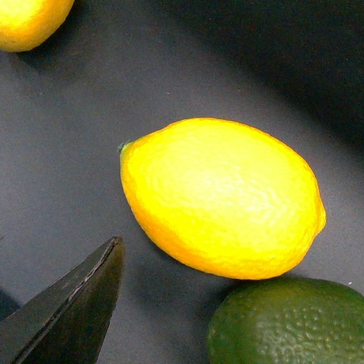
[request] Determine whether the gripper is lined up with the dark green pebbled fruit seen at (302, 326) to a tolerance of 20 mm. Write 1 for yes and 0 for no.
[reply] 0
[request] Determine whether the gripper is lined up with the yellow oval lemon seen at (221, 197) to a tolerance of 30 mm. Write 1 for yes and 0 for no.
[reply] 1
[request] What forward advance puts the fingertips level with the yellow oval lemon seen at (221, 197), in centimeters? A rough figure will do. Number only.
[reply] 2
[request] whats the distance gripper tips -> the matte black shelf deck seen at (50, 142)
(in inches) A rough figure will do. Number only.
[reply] 5
